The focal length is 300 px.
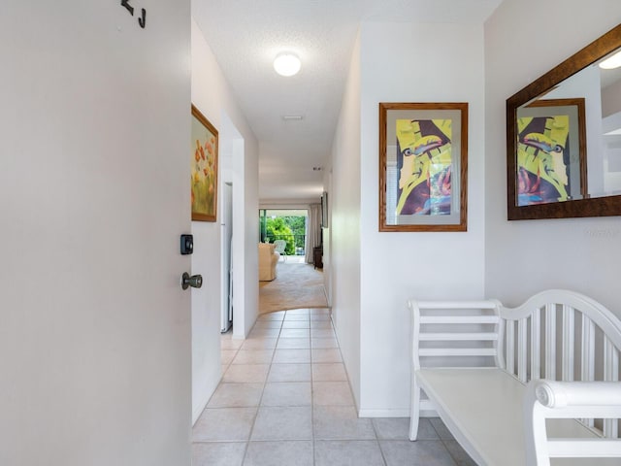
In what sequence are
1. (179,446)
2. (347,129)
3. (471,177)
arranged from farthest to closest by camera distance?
1. (347,129)
2. (471,177)
3. (179,446)

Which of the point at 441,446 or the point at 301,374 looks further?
the point at 301,374

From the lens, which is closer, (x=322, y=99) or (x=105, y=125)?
(x=105, y=125)

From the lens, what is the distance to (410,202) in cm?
177

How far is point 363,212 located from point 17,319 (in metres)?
1.55

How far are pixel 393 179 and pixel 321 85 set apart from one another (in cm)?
127

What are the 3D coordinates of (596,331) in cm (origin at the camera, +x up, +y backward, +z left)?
(-36, -109, -105)

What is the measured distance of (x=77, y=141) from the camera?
2.02ft

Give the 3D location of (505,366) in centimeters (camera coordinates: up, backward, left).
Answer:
(-69, -153, -100)

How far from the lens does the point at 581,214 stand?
3.63 ft

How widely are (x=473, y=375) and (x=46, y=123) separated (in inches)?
70.1

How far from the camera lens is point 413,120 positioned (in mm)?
1765

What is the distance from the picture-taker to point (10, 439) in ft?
1.59

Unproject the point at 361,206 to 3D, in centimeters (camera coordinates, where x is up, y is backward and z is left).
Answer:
(16, -179, -31)

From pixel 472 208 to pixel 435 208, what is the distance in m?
0.23

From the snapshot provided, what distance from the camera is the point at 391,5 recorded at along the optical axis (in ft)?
5.42

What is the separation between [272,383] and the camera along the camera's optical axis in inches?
88.1

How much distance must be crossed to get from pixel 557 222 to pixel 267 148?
369cm

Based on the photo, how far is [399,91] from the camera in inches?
70.2

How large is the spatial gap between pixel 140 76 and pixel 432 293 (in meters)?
1.75

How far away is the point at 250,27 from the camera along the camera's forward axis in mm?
1819

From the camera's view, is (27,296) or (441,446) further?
(441,446)

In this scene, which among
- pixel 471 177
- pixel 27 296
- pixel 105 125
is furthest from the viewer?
pixel 471 177
